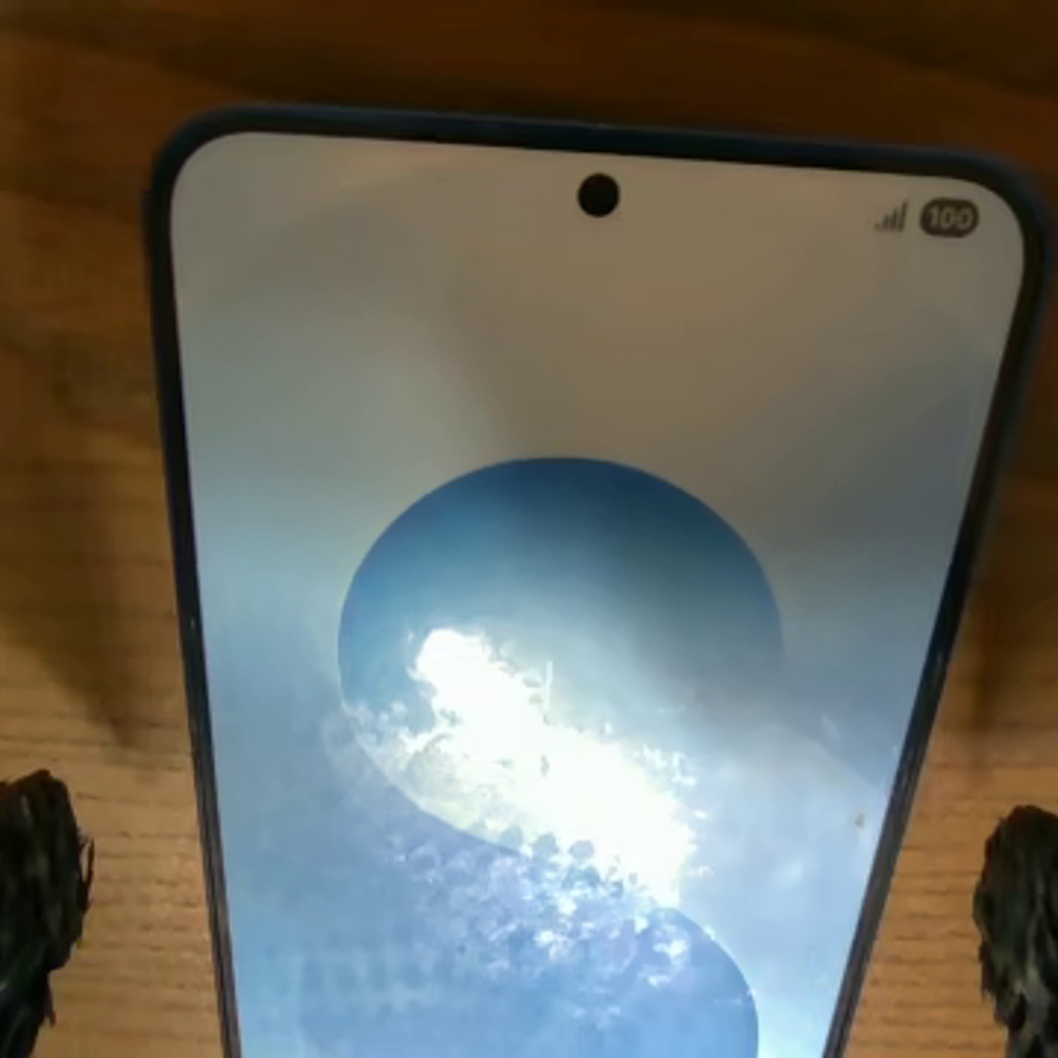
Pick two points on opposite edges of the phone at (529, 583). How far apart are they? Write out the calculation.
Actual size ≈ 7.6 cm
Edge pixels: (177, 583), (965, 583)
Size in the image = 965 - 177 = 788 px
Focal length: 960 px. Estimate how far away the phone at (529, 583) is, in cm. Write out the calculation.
Distance = focal length · actual size / size in the image = 960 · 7.6 / 788 = 9.3 cm
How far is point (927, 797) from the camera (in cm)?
11.0
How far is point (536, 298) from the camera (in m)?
0.082
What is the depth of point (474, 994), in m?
0.112
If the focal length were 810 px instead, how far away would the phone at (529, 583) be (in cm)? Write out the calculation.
Distance = focal length · actual size / size in the image = 810 · 7.6 / 788 = 7.8 cm
